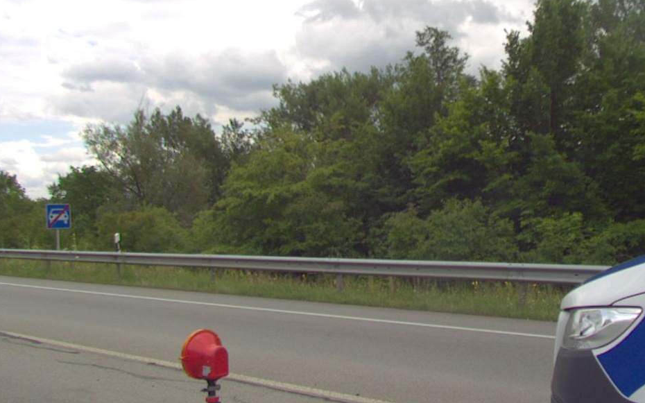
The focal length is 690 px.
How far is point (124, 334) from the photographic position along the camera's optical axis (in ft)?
32.6

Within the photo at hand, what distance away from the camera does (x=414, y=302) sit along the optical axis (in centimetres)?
1324

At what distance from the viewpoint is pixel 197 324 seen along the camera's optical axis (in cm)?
1066

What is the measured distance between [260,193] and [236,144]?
5957 centimetres

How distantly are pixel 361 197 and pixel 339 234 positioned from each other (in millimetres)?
1981

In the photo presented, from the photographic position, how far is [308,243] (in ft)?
62.6

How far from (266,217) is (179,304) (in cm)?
1020

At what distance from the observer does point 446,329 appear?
9506 millimetres

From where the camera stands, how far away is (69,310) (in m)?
12.9

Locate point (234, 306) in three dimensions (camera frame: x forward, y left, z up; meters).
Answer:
(12.92, 1.61, -1.89)

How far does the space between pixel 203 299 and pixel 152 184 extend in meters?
39.7

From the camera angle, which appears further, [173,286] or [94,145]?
[94,145]

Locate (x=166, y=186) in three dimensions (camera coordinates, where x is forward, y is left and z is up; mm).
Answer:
(51371, 11220, 1014)

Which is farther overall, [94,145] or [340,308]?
[94,145]

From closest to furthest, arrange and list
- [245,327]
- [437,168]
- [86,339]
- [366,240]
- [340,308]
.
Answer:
1. [86,339]
2. [245,327]
3. [340,308]
4. [437,168]
5. [366,240]

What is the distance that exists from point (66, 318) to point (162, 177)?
132 feet

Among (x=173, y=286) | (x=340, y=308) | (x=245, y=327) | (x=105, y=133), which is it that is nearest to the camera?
(x=245, y=327)

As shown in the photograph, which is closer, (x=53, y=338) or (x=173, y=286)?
(x=53, y=338)

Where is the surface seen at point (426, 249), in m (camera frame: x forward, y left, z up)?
(16.08, -2.44, -1.10)

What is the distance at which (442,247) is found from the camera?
1587 cm

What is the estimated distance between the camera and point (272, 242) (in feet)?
68.3

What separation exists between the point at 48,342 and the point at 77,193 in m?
48.2

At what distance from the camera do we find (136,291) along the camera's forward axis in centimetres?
1638
